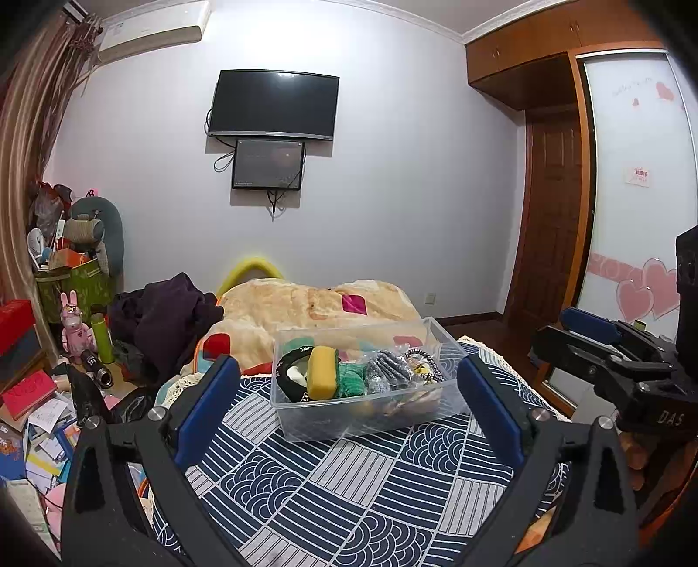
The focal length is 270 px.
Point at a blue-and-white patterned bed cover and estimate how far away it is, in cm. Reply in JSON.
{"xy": [331, 493], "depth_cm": 21.5}
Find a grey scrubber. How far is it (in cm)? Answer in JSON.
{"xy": [386, 371], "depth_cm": 32.1}
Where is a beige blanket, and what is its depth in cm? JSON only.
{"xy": [305, 310], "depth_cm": 82.7}
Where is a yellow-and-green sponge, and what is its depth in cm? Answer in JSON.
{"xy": [322, 373], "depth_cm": 27.1}
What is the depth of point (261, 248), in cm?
154.7
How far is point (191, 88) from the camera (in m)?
1.089
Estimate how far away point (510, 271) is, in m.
2.193
